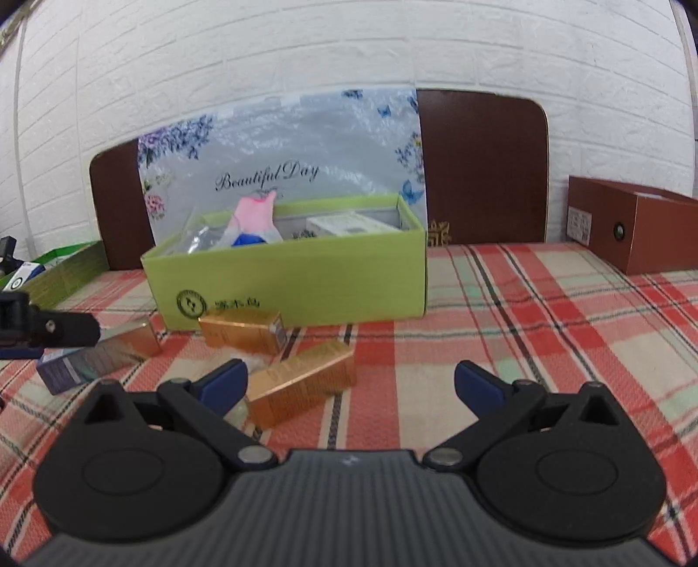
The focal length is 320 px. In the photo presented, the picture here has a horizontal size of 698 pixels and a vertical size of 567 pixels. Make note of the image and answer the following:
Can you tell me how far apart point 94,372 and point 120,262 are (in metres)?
0.402

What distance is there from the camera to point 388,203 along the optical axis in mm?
399

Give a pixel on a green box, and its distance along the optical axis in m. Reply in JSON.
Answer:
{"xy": [288, 274], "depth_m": 0.277}

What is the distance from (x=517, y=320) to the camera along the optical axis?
27.8 cm

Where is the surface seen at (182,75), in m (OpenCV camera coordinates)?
(-0.284, -0.353, 0.416)

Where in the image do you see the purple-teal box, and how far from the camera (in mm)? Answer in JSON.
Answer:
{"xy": [83, 362], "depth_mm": 225}

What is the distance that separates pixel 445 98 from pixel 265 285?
358 millimetres

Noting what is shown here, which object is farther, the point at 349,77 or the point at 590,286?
the point at 349,77

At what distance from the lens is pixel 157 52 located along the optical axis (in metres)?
0.395

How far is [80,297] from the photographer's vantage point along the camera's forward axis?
42.0 cm

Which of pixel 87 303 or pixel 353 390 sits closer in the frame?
pixel 353 390

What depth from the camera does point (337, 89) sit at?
0.421 meters

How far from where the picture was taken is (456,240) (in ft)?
1.561

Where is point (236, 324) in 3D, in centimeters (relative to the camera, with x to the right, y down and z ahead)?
(-9.6, 3.6, 26.4)

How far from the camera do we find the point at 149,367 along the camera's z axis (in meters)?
0.255

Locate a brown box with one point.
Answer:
[632,227]

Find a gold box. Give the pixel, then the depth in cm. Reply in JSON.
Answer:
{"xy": [301, 381], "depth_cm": 19.9}

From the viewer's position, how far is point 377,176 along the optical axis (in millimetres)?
448

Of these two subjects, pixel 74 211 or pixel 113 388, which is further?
pixel 74 211

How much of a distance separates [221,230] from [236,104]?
213mm

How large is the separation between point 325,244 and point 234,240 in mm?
149
